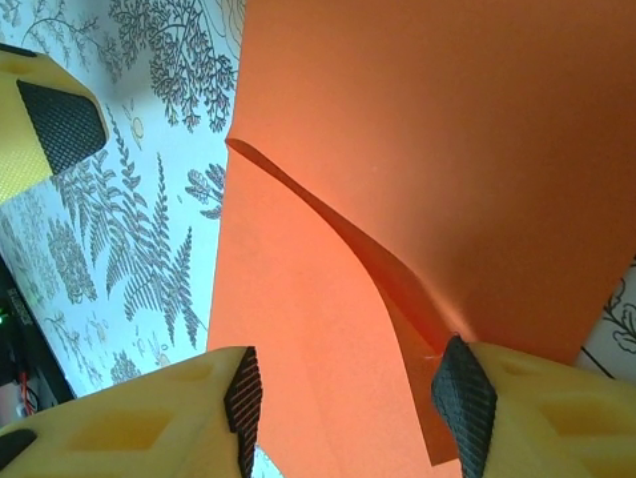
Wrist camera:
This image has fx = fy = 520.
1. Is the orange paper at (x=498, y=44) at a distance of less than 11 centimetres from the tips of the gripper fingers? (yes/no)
yes
